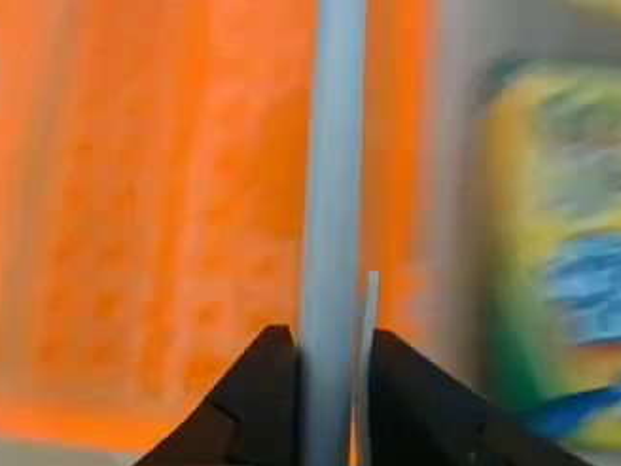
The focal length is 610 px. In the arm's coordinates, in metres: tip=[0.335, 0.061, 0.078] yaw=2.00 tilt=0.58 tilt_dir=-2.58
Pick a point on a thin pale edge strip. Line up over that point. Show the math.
Thin pale edge strip: at (368, 336)
Spot straight below the gripper: (336, 361)
Gap right in the image ≈ 0.005 m
Gap up in the image ≈ 0.003 m
Image right, in the arm's axes = (cos(yaw), sin(yaw)) = (cos(2.00), sin(2.00)) = (-0.416, 0.909)
Image up, in the arm's axes = (-sin(yaw), cos(yaw)) = (-0.909, -0.416)
Move = gap right * image right + gap up * image up = 0.005 * (-0.416, 0.909) + 0.003 * (-0.909, -0.416) = (-0.005, 0.003) m
Target = tip + move = (0.335, 0.061) + (-0.005, 0.003) = (0.330, 0.064) m
Distance to move = sqrt((-0.005)^2 + 0.003^2) = 0.006 m
Lined up before the move (within 0.02 m)? 0.006 < 0.02, so yes
